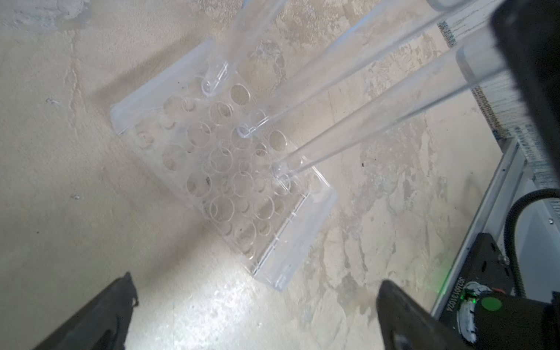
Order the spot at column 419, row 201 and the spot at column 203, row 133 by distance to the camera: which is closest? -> the spot at column 203, row 133
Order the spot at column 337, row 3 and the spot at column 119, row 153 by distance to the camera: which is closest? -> the spot at column 119, row 153
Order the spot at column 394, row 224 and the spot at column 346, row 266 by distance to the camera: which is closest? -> the spot at column 346, row 266
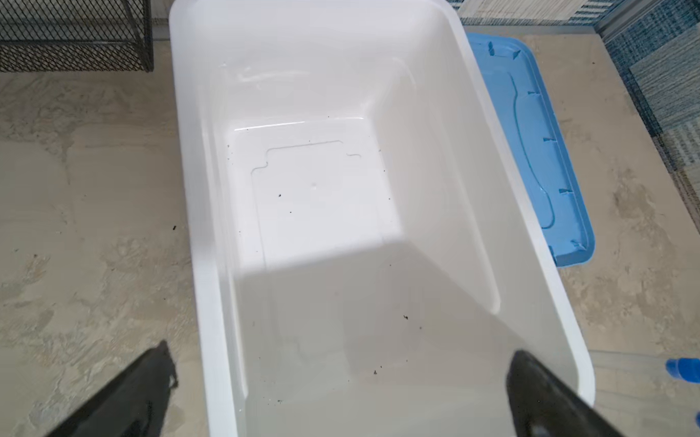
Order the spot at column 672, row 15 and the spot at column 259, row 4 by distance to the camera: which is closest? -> the spot at column 259, row 4
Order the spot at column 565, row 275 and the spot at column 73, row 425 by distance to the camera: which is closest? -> the spot at column 73, row 425
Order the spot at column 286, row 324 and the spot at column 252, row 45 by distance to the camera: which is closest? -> the spot at column 252, row 45
